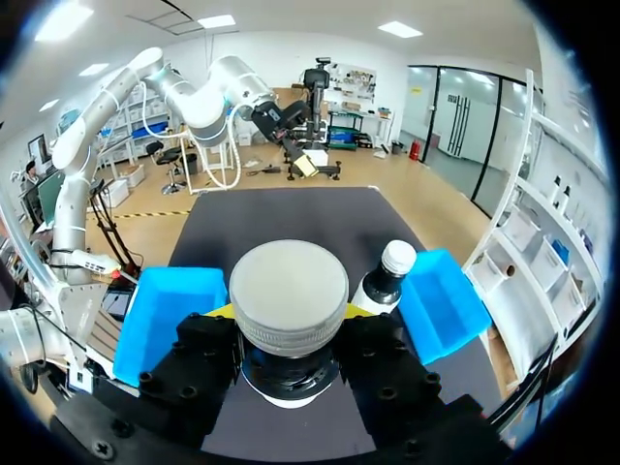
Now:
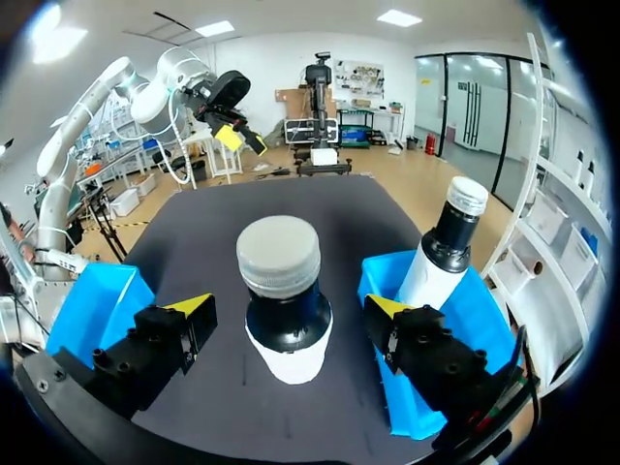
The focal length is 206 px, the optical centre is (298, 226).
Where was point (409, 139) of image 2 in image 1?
[394, 143]
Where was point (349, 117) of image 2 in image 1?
[338, 119]
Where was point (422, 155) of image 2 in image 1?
[406, 160]
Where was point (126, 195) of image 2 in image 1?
[116, 185]
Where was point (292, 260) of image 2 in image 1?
[412, 262]
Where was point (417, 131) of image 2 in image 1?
[402, 136]
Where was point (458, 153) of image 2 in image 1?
[441, 160]
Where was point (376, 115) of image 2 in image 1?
[365, 119]
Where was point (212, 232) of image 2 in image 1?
[261, 236]
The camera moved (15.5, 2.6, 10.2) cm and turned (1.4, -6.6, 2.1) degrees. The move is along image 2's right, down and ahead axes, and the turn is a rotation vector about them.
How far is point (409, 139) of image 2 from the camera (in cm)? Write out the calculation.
In image 1: (394, 143)
Lens distortion: too large to triangulate
Depth by eye: about 347.5 cm
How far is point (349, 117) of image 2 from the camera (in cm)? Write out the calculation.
In image 1: (338, 119)
Lens distortion: too large to triangulate
Depth by eye: about 362.4 cm
